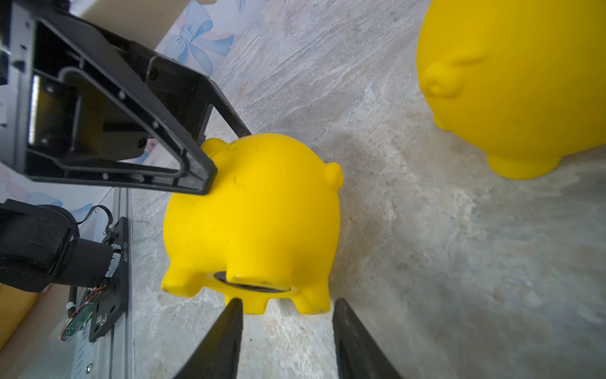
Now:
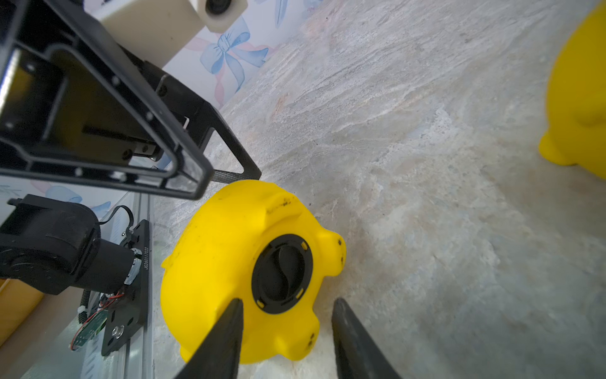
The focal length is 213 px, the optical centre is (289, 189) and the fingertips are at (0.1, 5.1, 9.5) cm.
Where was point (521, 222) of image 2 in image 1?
[414, 183]
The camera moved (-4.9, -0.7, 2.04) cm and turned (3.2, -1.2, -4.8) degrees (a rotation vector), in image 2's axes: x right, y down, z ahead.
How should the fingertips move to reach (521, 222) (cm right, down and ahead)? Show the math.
Match in image 1: (414, 183)
Lens distortion: small
With the camera's turn undone = (414, 183) rotated by (-3.2, 1.2, 4.8) degrees = (420, 206)
Shift in x = 420 - 521 = -101 px
Pixels from centre = 420 - 289 = 131 px
Depth = (focal length * move right - pixels from centre * move ahead) / shift = (213 * (-4.9) - 131 * 2.04) / (-101) = (-1043.7 - 267.24) / (-101) = -1310.94 / (-101) = 13.0 cm
Right of the camera ≈ 14.3 cm
Down from the camera ≈ 1.9 cm
From the fingertips = (right, down, depth) - fingertips = (14.3, 1.9, 13.0) - (0.1, 5.1, 9.5) = (14.2, -3.2, 3.5) cm
Between the fingers? no
